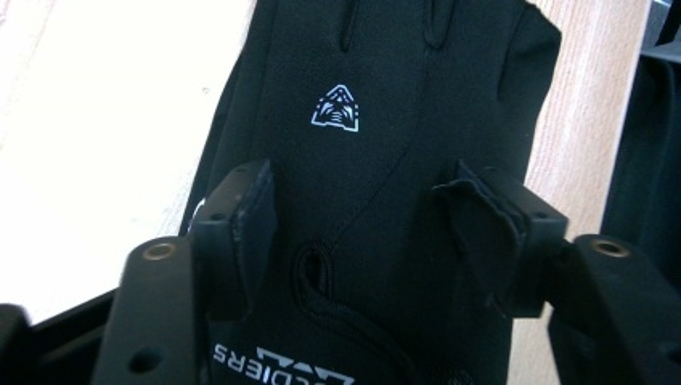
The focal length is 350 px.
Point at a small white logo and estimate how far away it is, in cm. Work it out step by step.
Location: (336, 108)
Opposite edges: (334, 125), (341, 84)
Apparent size = sqrt((341 - 334)^2 + (125 - 84)^2) = 42 px
Real size ≈ 1.2 cm
Depth = focal length * real size / apparent size = 350 * 1.2 / 42 = 10.0 cm
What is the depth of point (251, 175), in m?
0.085
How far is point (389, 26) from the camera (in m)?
0.101
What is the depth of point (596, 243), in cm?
6.6
